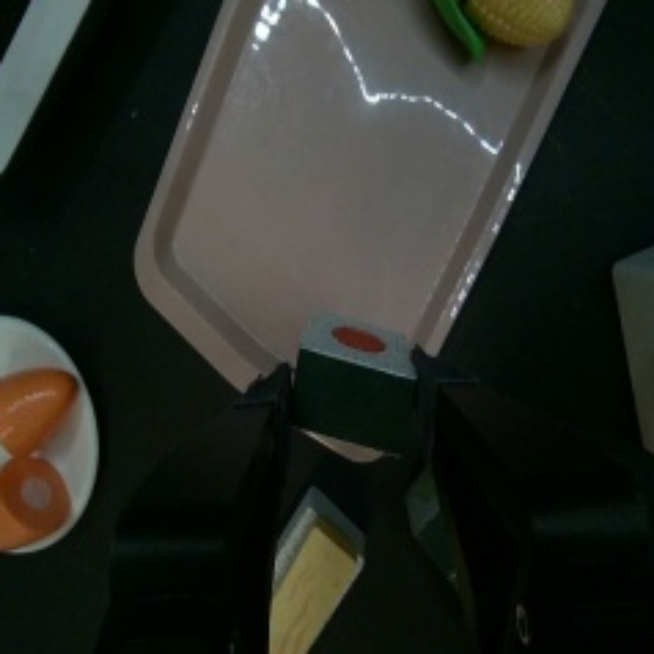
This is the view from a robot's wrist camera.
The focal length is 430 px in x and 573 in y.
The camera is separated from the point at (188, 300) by 22.7 cm.
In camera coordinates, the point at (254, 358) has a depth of 22.8 cm.
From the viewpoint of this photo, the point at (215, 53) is 21.5 cm away.
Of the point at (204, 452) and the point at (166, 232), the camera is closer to the point at (204, 452).
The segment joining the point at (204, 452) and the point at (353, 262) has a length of 14.5 cm.
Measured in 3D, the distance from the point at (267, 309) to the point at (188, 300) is 4.2 cm.
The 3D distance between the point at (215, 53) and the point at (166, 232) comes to 7.2 cm.
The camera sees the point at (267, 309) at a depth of 22.9 cm.
